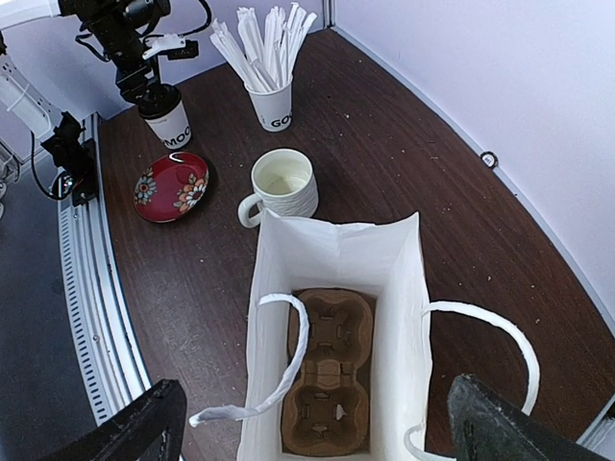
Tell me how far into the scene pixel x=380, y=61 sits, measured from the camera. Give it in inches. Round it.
Approx. 29 inches.
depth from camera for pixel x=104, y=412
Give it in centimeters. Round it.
Approx. 39 centimeters.
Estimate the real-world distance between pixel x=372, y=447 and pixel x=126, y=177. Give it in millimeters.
Approx. 655 millimeters.
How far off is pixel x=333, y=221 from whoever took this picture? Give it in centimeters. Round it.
Approx. 53 centimeters.
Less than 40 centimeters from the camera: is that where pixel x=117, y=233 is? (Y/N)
N.
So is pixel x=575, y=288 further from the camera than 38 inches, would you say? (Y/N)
N.
